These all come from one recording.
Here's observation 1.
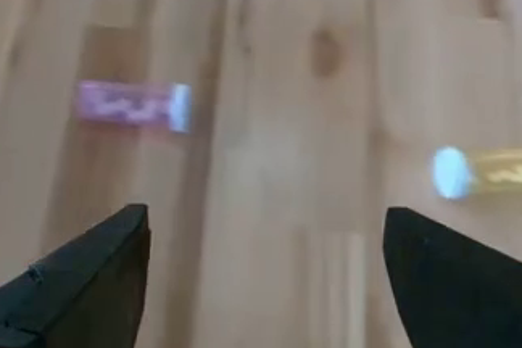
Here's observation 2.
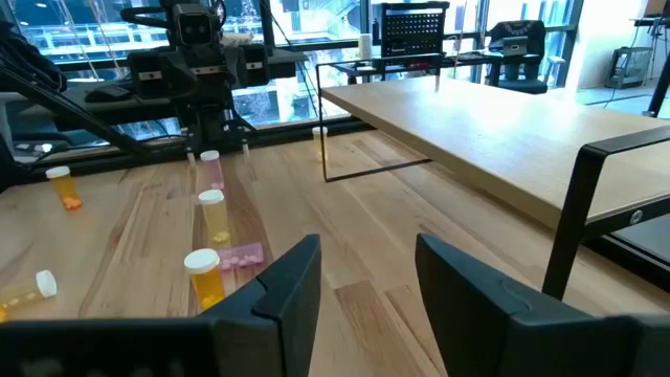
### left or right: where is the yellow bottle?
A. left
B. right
A

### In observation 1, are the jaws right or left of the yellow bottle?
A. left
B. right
A

